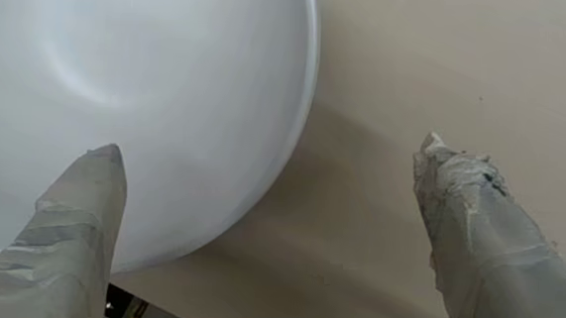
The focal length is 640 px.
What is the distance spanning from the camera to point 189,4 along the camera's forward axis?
7.53 inches

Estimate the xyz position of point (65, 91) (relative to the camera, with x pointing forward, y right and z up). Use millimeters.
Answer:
(190, -66, 20)

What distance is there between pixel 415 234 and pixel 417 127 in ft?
0.116

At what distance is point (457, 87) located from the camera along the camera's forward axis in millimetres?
198

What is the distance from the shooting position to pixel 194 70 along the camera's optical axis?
0.195 metres

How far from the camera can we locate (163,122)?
0.645 feet

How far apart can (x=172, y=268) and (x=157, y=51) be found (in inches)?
2.99

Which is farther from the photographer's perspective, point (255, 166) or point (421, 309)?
point (421, 309)

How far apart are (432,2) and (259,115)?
0.064 meters

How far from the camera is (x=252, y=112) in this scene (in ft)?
0.564

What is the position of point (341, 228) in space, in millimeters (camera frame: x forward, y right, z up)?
(213, 19, -23)

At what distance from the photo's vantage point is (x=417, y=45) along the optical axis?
195mm

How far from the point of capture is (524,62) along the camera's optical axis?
0.195 metres

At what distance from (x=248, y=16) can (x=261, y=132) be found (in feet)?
0.125

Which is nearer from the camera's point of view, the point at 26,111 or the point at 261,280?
the point at 26,111

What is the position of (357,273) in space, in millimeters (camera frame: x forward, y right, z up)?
(218, 25, -39)

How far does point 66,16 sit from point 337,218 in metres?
0.106

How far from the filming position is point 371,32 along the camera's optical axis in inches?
7.68

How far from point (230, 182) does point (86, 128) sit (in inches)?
2.19

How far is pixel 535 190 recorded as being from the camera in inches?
8.11
